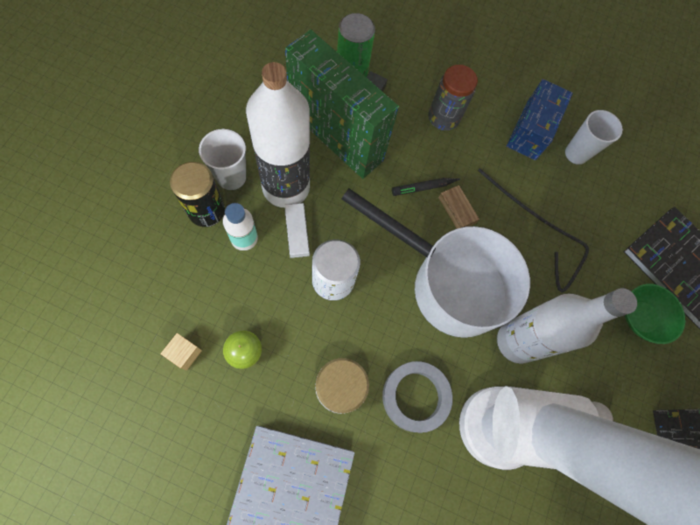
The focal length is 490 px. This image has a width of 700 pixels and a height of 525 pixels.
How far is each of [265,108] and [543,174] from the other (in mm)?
583

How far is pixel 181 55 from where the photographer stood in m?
0.974

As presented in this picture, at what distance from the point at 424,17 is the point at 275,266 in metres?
0.646

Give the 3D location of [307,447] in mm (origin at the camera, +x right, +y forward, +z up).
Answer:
(-64, 734, -280)

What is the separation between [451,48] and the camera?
103.1 centimetres

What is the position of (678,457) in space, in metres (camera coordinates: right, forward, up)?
(0.251, 0.371, -0.149)

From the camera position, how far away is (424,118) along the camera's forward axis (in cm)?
97.2

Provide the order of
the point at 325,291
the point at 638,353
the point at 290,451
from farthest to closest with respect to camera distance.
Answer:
the point at 638,353, the point at 325,291, the point at 290,451

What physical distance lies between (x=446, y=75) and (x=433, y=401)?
56.5 cm

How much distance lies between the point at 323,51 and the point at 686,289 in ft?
2.527

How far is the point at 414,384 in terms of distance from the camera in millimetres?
808

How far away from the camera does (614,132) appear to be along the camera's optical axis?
0.898 metres

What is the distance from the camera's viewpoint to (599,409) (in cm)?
77.1

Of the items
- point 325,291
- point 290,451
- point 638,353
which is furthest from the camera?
point 638,353

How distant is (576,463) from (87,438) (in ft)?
2.243

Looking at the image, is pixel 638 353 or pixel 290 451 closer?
pixel 290 451

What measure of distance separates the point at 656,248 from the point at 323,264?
63.3 centimetres

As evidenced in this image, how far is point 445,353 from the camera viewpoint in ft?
2.718

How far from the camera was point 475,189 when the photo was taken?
0.931m

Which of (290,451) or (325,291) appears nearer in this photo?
(290,451)

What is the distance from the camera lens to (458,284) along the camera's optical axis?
86.4 centimetres

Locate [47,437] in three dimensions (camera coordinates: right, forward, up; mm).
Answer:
(-462, 741, -267)
